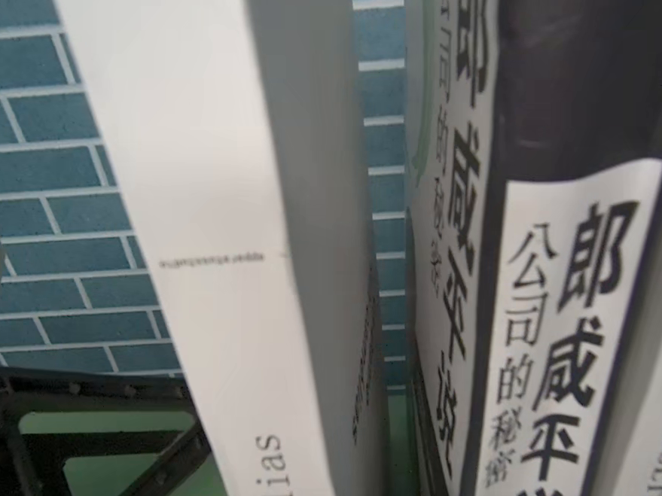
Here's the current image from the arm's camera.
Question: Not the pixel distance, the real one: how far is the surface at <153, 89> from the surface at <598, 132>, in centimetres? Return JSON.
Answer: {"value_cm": 7.1}

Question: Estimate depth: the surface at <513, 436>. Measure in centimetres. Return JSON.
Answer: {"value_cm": 12.0}

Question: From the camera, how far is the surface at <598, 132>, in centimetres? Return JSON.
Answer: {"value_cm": 8.8}

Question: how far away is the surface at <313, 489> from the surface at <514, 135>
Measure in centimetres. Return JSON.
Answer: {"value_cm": 8.2}

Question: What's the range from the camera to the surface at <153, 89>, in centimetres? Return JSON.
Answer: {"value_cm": 7.6}

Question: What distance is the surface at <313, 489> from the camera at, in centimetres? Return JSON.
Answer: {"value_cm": 11.1}

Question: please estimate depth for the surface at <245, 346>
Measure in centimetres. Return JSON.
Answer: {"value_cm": 9.4}

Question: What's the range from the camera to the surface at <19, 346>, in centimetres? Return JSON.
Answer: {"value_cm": 59.5}

